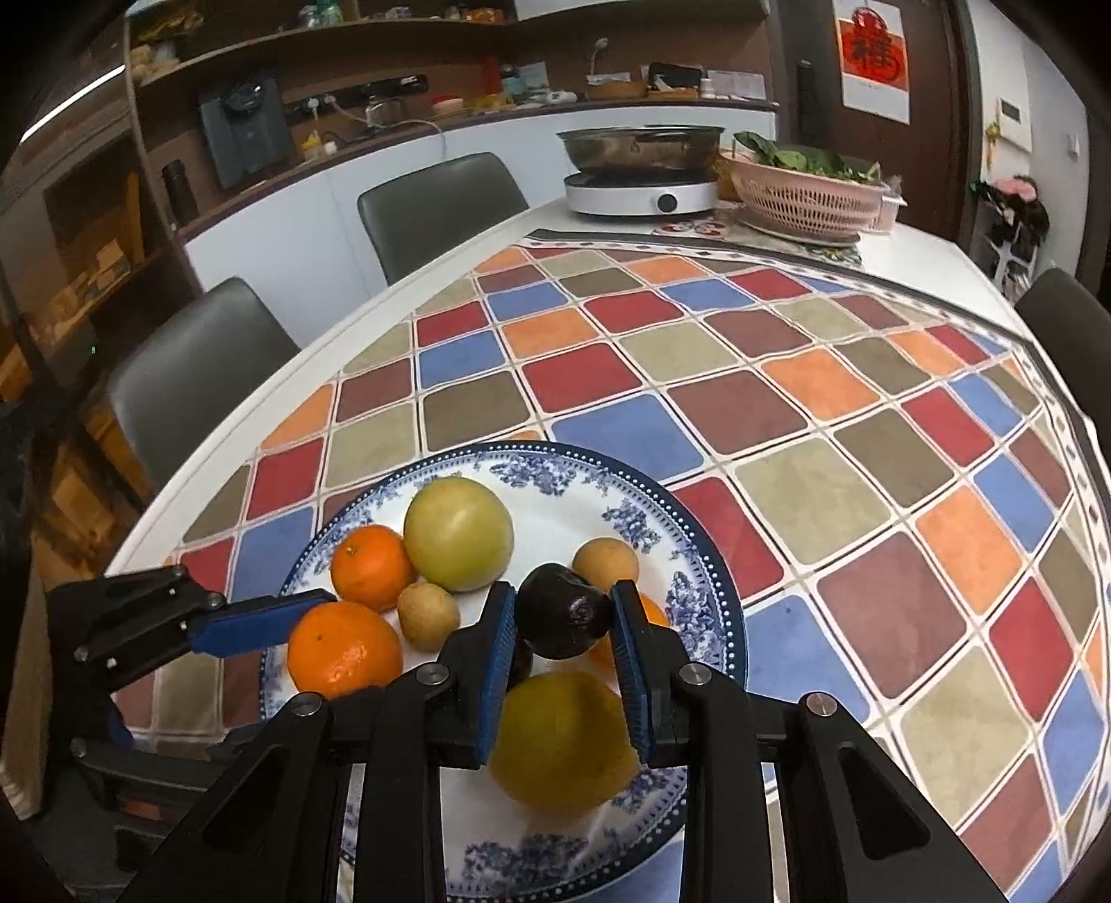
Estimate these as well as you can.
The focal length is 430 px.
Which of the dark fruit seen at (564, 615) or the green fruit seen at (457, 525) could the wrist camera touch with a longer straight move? The green fruit
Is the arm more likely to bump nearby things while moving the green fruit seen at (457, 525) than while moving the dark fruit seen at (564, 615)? Yes
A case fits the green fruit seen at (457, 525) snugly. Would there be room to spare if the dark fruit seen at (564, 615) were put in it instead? Yes
